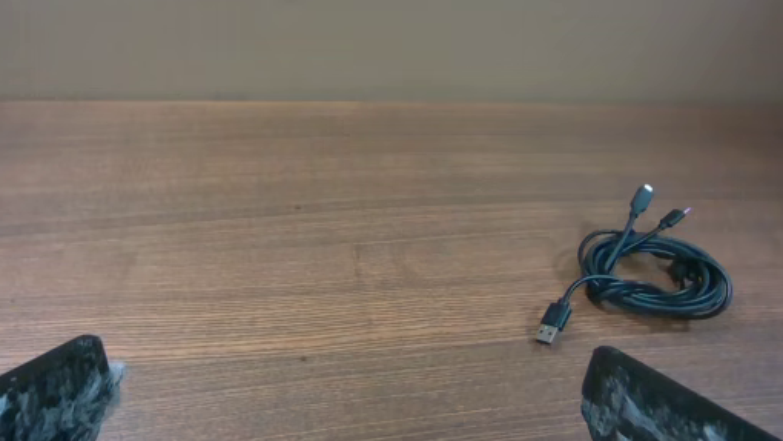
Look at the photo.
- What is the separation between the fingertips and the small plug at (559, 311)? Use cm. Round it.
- The small plug at (559, 311) is 28 cm away.
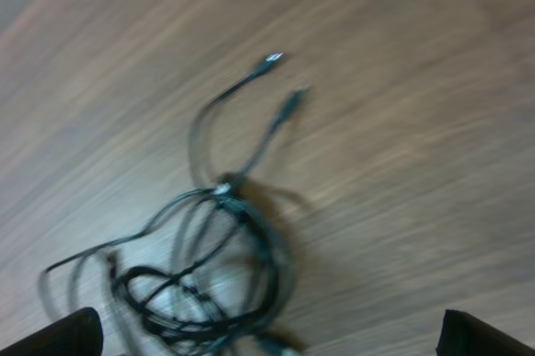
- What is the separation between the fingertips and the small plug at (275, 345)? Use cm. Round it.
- The small plug at (275, 345) is 17 cm away.
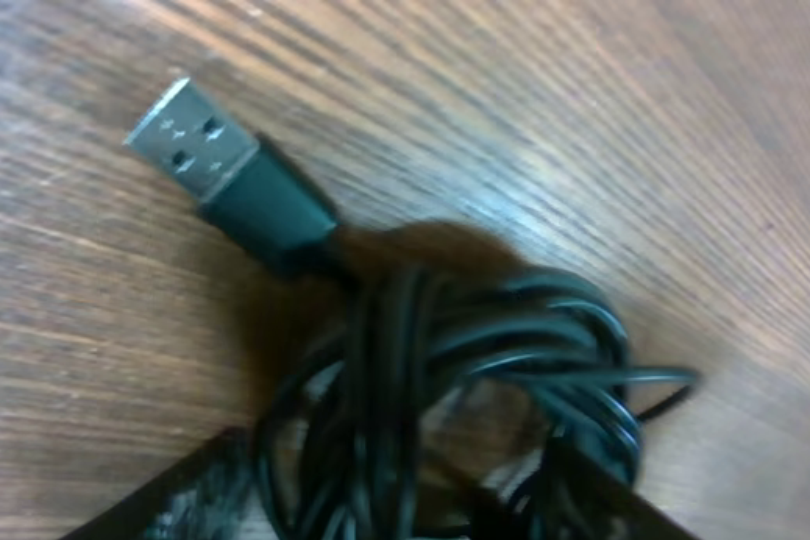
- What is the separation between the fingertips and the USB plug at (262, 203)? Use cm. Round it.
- The USB plug at (262, 203) is 5 cm away.
